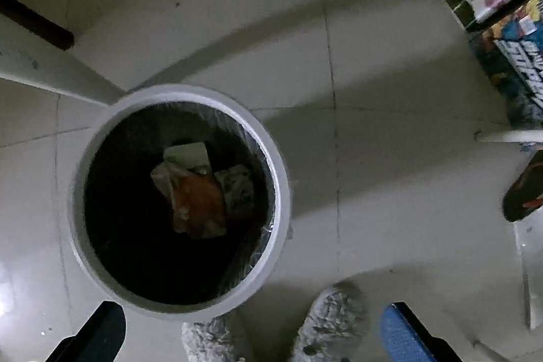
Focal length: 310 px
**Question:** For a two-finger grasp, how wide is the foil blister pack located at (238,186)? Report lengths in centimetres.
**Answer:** Best guess: 4.8cm.

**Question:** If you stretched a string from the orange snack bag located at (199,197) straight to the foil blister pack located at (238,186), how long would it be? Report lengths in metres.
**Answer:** It's about 0.059m.

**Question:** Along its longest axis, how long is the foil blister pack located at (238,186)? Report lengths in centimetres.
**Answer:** Roughly 7.9cm at its longest.

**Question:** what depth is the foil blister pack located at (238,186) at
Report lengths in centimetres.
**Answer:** It's about 44.9cm away.

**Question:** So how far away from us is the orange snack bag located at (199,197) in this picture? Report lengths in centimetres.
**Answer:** Around 43.5cm.

